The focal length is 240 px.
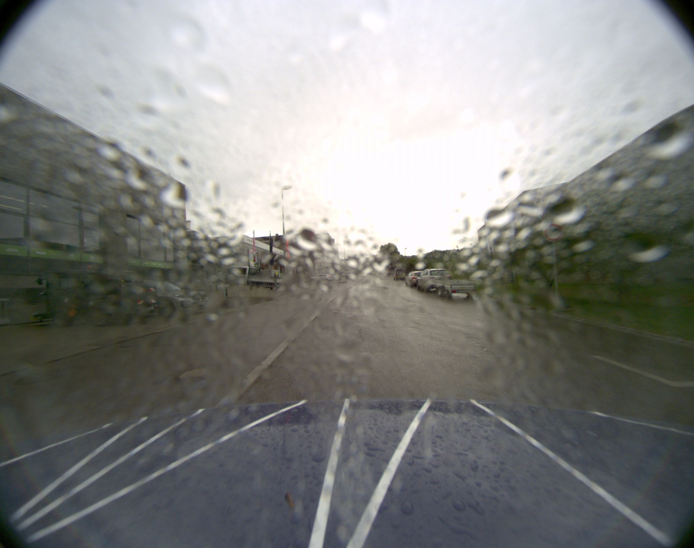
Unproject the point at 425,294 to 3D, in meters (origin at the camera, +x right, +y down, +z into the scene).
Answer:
(5.23, 1.22, 16.65)

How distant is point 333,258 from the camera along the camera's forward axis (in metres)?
60.9

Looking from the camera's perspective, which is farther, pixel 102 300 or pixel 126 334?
pixel 102 300

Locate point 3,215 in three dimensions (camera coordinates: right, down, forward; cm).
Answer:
(-1292, -229, 914)

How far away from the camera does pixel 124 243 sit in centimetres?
1340

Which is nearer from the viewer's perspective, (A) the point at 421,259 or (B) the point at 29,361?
(B) the point at 29,361

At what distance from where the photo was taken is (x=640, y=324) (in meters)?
6.44

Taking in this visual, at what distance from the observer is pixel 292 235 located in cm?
5221

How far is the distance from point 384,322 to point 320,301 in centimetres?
712

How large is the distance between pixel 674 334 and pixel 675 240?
4.22 m

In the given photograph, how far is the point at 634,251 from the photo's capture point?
7260mm

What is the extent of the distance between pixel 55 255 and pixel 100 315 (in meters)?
5.22

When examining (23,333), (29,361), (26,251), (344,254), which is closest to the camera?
(29,361)

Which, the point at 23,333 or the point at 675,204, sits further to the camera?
the point at 23,333

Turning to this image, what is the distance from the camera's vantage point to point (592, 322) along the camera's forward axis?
6.97 m

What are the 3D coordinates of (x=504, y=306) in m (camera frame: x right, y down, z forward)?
(6.70, 1.28, 10.45)

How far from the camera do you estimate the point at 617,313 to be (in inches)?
306

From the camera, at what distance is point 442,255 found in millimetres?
16718

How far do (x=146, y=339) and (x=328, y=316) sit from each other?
19.2ft

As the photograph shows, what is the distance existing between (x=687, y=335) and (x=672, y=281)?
1081cm

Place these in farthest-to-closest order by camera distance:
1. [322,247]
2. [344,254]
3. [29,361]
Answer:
[322,247]
[344,254]
[29,361]

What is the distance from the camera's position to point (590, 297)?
12118 mm

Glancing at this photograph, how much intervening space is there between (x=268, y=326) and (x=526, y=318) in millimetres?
8751
